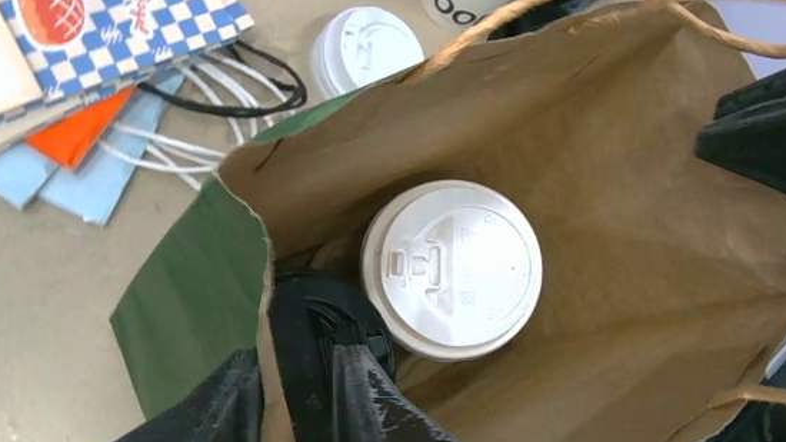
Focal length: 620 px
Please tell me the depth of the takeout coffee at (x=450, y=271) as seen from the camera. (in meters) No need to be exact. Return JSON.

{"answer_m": 0.29}

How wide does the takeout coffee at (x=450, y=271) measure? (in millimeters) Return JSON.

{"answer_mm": 83}

